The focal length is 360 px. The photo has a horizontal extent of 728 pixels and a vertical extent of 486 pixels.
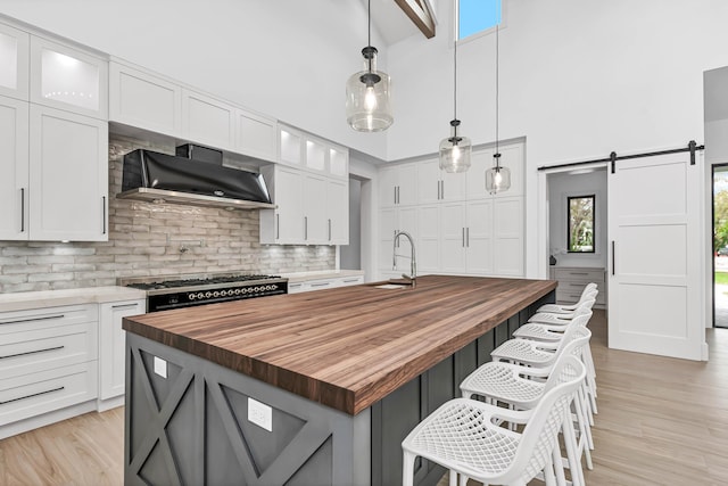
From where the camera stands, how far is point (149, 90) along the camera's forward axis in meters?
3.11

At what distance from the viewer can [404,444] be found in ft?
3.50

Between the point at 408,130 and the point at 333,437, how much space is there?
19.1ft

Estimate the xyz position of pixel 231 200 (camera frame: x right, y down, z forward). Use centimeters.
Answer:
(-132, -42, 358)

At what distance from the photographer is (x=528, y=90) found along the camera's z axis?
498cm

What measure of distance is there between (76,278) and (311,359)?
299 cm

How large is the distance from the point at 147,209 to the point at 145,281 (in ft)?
2.26

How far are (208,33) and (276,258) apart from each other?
2.64 meters

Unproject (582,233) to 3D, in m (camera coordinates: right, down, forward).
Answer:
(4.36, -0.18, 7.14)

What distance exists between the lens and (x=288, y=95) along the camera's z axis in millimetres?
4543

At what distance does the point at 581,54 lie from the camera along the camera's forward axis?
15.1 ft

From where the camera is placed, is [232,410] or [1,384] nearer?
[232,410]

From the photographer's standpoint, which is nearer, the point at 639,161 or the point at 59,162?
the point at 59,162

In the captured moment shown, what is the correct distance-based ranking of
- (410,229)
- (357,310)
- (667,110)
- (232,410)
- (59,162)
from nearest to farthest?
(232,410), (357,310), (59,162), (667,110), (410,229)

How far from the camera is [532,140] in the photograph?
16.1ft

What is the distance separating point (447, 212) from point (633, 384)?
3291 mm

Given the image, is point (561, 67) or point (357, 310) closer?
point (357, 310)

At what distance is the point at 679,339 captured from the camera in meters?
3.99

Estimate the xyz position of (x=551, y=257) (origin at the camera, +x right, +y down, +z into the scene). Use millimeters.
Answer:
(3770, 298, 7230)

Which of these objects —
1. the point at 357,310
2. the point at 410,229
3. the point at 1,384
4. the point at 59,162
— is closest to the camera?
the point at 357,310

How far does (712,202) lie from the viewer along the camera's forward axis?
5.16 m

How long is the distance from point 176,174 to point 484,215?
4147 millimetres

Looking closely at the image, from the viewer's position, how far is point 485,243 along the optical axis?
5.41 metres
